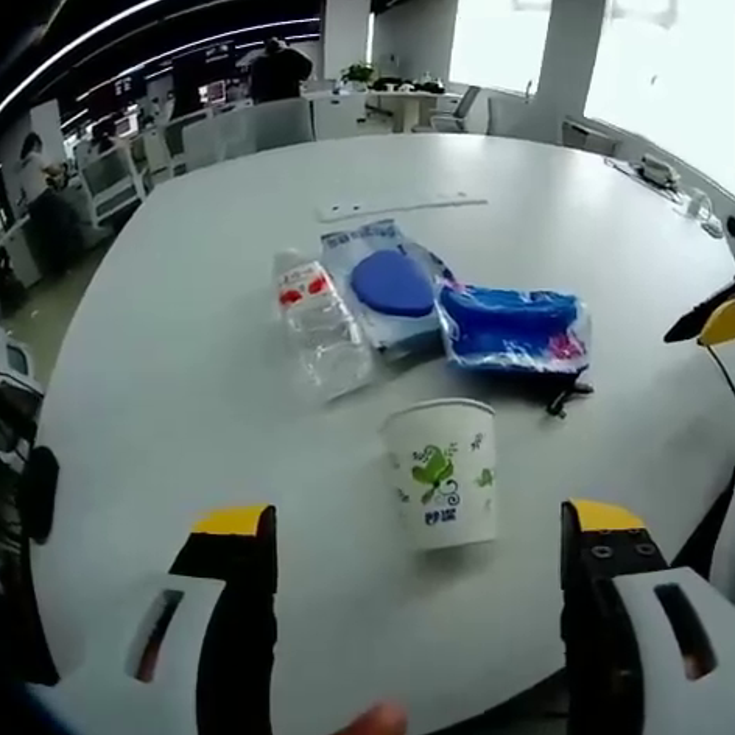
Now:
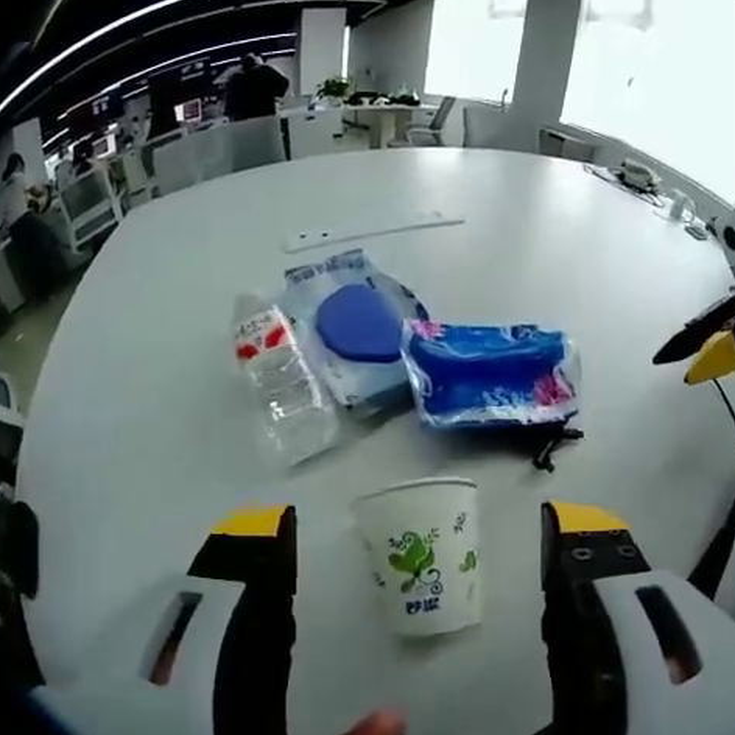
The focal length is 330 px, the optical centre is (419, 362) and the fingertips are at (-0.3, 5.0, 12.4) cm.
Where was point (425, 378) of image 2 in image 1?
[454, 324]
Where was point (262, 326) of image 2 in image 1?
[305, 276]
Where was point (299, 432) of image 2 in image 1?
[339, 366]
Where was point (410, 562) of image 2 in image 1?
[430, 474]
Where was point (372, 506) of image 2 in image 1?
[399, 425]
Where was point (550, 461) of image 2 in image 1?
[562, 409]
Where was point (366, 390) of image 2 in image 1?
[398, 336]
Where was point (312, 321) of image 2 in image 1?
[347, 279]
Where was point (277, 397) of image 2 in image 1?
[318, 336]
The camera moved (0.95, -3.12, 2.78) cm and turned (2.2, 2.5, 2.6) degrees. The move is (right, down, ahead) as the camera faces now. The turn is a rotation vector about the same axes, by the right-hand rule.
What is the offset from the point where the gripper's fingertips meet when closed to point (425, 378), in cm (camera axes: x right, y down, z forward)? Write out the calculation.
Same point in image 1: (454, 324)
Lens distortion: small
Corrected for the turn = (454, 324) rotated by (-2.2, -2.5, -2.6) degrees = (438, 336)
Shift in y = 336 - 378 = -42 px
Pixels from centre = 336 - 362 = -26 px
Depth = (focal length · move down - pixels from centre · move ahead) / shift = (330 · (-3.12) - (-26) · 2.78) / (-42) = (-1029.6 - (-72.28)) / (-42) = -957.32 / (-42) = 22.8 cm
Right of the camera = (x - centre x) · depth / focal length = (425 - 419) · 22.8 / 330 = 0.4 cm
Down from the camera = (y - centre y) · depth / focal length = (378 - 362) · 22.8 / 330 = 1.1 cm
From the fingertips = (right, down, depth) - fingertips = (0.4, 1.1, 22.8) - (-0.3, 5.0, 12.4) = (0.7, -3.9, 10.4) cm
Would the fingertips close on that exact spot? no
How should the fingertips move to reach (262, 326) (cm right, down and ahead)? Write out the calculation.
Same point in image 1: (305, 276)
Lens distortion: too large to triangulate
Depth by eye ≈ 23.4 cm
Right of the camera ≈ -12.2 cm
Down from the camera ≈ -2.8 cm
From the fingertips = (right, down, depth) - fingertips = (-12.2, -2.8, 23.4) - (-0.3, 5.0, 12.4) = (-11.9, -7.8, 11.0) cm
Would the fingertips close on that exact spot? no
